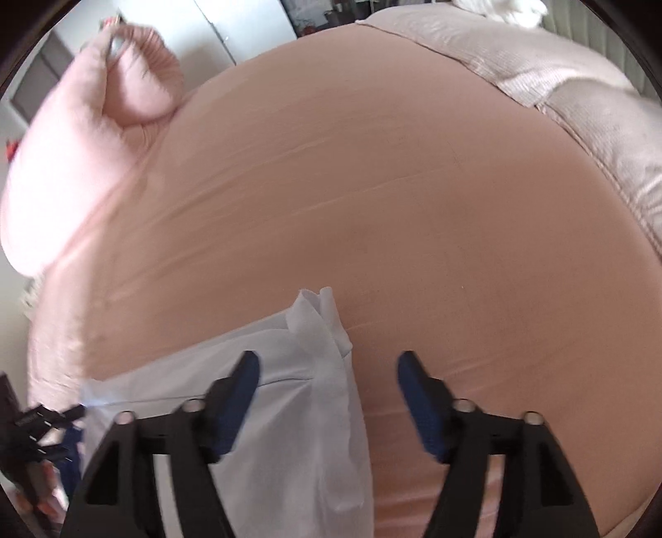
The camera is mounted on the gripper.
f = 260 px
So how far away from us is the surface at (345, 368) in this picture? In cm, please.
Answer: ~14.0 centimetres
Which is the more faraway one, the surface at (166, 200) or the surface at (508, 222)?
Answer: The surface at (166, 200)
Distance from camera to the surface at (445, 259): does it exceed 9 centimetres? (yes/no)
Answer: Yes
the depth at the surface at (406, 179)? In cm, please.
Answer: ~18.3 centimetres
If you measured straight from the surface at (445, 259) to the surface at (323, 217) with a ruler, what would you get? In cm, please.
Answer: ~9.6 centimetres
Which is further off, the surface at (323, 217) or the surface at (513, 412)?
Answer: The surface at (323, 217)
